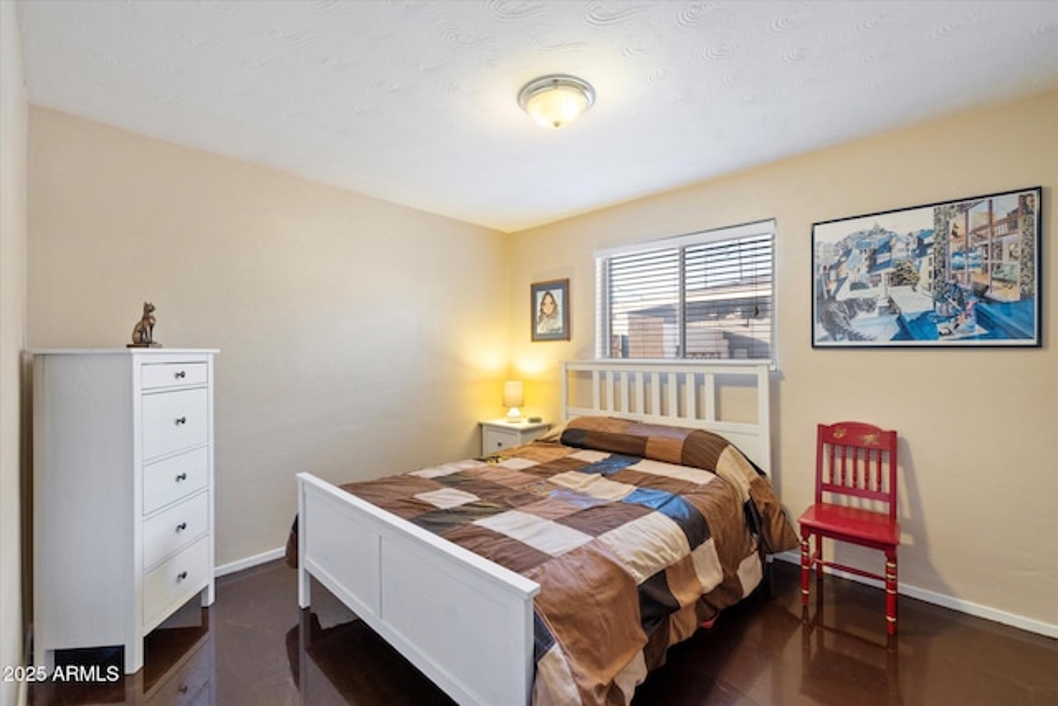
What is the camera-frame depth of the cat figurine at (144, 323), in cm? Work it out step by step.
Edges: (152, 302), (141, 347)
Actual size across the line of sight ≈ 21.1 cm
Apparent size = √((152 − 141)² + (347 − 302)²) = 46 px
Focal length ≈ 480 px
Distance = focal length × actual size / apparent size = 480 × 21.1 / 46 = 220.2 cm
